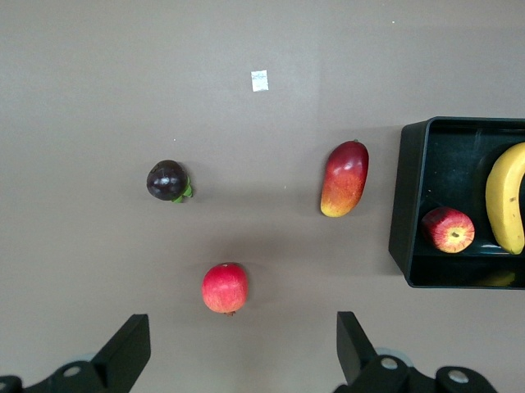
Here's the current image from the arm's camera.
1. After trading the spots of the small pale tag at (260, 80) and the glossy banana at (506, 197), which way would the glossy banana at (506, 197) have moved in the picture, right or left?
left
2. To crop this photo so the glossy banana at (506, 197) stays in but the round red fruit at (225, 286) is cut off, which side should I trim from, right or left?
left
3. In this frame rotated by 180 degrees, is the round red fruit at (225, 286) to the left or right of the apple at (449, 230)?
right
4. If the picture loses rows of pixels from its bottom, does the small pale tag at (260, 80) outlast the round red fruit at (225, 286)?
yes
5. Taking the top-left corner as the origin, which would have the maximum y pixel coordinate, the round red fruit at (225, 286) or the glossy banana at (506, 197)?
the round red fruit
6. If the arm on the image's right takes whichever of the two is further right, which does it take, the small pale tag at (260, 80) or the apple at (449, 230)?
the apple
